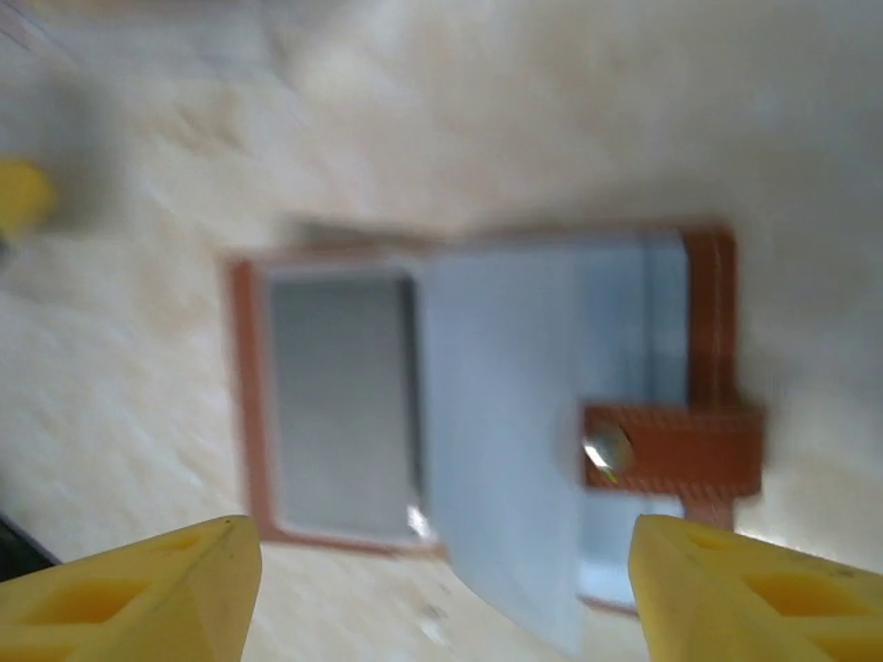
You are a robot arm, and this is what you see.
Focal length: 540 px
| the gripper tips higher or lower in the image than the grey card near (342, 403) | Lower. |
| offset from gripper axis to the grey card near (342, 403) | 0.033 metres left; 0.026 metres down. |
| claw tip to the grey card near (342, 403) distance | 0.094 metres. |
